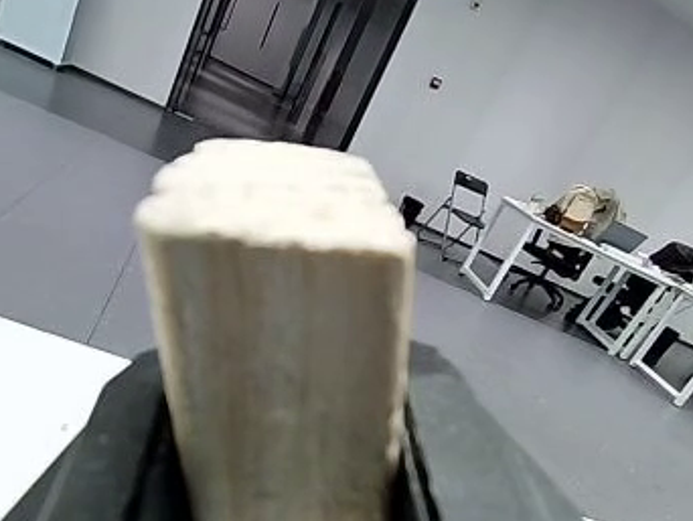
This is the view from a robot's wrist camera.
Q1. Let me know the depth of the spot at (319, 406).
a: 116 mm
b: 59 mm
A1. b: 59 mm

Q2. Let me know the depth of the spot at (412, 434).
a: 37 mm
b: 64 mm
A2. b: 64 mm

Q3. Let me know the depth of the spot at (140, 461).
a: 60 mm
b: 87 mm
A3. a: 60 mm

Q4. Let me know the depth of the spot at (416, 408).
a: 35 mm
b: 66 mm
A4. b: 66 mm

Q5. Let me know the depth of the spot at (252, 179).
a: 15 mm
b: 64 mm
c: 31 mm
A5. b: 64 mm

Q6. Let me know the depth of the spot at (167, 517).
a: 42 mm
b: 60 mm
c: 126 mm
d: 87 mm
A6. b: 60 mm

